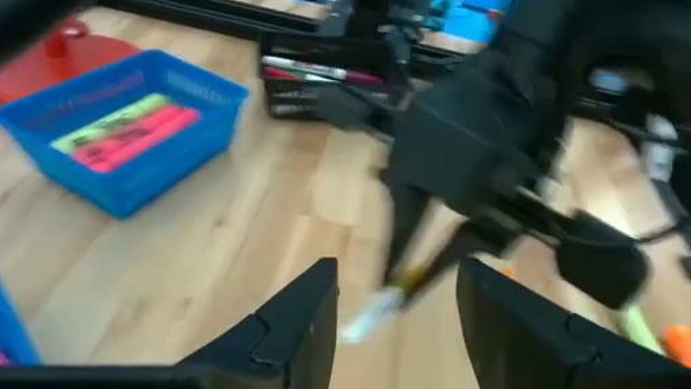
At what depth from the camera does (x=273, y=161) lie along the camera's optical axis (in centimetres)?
40.6

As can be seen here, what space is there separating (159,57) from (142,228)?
173 millimetres

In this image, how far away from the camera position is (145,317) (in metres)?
0.273

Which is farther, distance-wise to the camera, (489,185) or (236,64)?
(236,64)

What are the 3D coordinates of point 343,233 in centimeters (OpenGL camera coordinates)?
(-0.1, -3.2, -35.2)

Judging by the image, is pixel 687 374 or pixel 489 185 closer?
pixel 687 374

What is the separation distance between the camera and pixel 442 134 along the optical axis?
0.534 feet

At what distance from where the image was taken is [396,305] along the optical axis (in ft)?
0.831

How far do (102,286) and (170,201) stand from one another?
8.6cm

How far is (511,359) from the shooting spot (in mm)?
75

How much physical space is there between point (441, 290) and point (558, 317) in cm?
26.0

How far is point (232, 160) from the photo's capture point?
39.9cm

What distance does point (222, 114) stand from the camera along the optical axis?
36.7cm

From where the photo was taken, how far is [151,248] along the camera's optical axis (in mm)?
314

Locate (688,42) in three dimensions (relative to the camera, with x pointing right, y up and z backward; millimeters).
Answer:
(103, 45, -127)

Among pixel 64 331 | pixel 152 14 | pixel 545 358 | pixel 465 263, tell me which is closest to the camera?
pixel 545 358

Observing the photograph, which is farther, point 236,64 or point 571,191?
point 236,64

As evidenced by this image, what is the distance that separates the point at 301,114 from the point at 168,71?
0.129 meters

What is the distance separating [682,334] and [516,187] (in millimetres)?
231

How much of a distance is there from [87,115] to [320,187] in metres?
0.203

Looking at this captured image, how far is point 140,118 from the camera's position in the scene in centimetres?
39.0

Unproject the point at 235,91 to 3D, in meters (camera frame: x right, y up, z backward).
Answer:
(-0.096, 0.089, -0.386)

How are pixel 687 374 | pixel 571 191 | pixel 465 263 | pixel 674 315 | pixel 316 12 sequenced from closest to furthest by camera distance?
pixel 687 374, pixel 465 263, pixel 674 315, pixel 571 191, pixel 316 12
